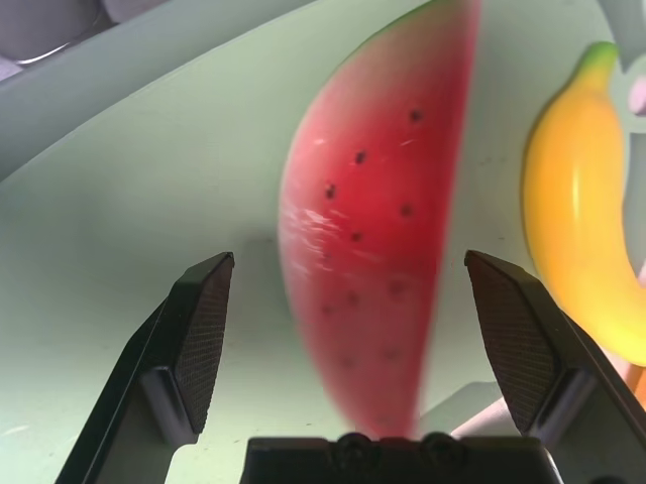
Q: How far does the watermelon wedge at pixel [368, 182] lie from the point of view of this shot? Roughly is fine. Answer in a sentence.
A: It's roughly 135mm from the lens.
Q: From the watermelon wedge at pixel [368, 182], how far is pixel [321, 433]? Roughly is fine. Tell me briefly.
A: Estimated: 107mm.
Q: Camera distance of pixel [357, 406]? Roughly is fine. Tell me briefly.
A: Estimated at 163mm.
